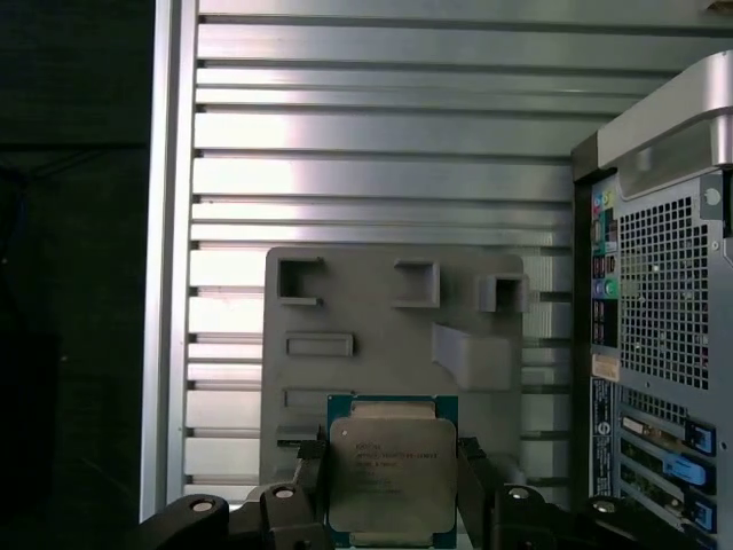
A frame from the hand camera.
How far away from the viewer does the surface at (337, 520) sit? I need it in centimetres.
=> 15.0
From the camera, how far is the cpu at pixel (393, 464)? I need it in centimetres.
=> 15.0
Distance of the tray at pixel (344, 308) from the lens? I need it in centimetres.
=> 38.2
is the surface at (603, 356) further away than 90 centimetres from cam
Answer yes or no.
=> no
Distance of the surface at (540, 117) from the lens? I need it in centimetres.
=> 39.9
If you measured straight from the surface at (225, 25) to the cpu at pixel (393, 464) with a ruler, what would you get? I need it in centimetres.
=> 40.1
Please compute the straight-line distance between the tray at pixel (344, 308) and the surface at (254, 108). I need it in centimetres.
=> 19.2
